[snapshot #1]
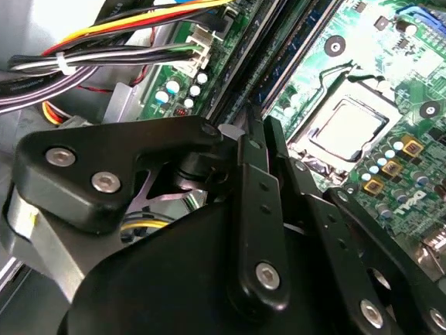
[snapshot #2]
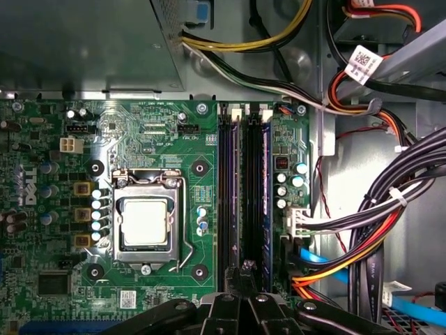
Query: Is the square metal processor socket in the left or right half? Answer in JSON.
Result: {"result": "left"}
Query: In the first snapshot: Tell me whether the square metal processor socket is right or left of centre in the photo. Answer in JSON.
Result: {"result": "right"}
